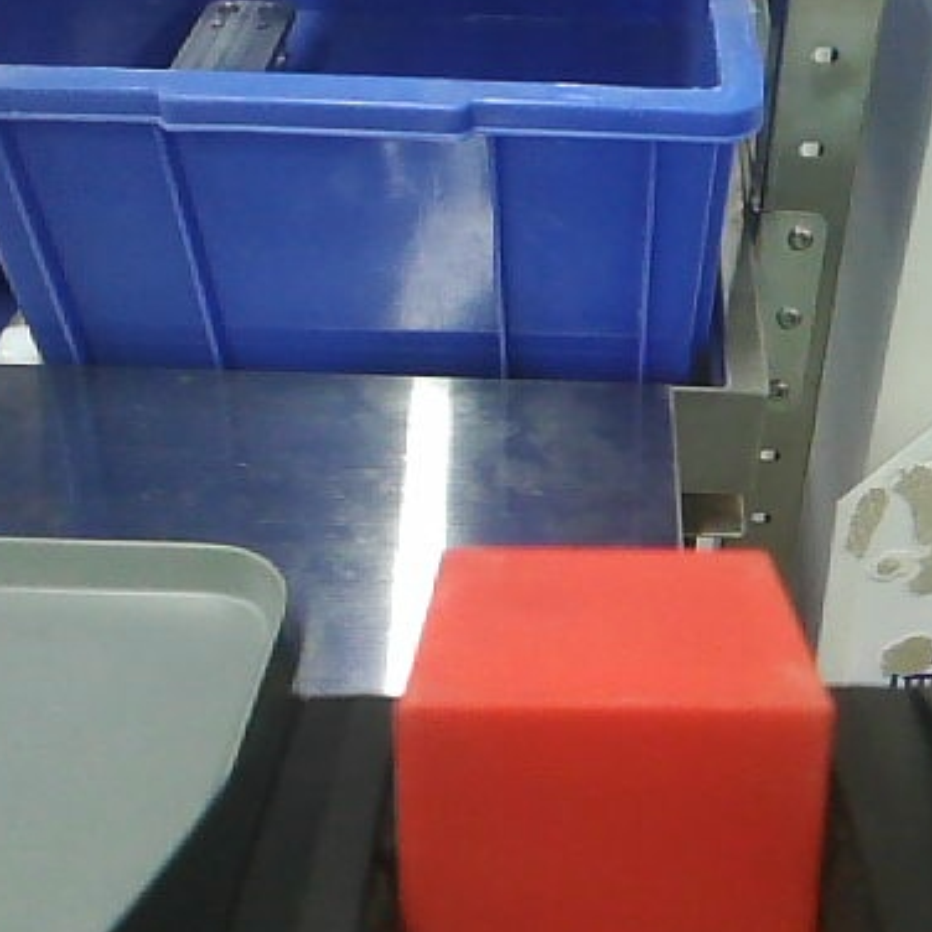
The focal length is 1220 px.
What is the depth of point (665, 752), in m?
0.087
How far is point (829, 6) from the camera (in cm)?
60.6
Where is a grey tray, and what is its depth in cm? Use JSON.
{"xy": [33, 707], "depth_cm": 38.6}
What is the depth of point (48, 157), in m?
0.503
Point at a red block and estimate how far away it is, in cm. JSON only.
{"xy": [615, 712], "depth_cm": 8.6}
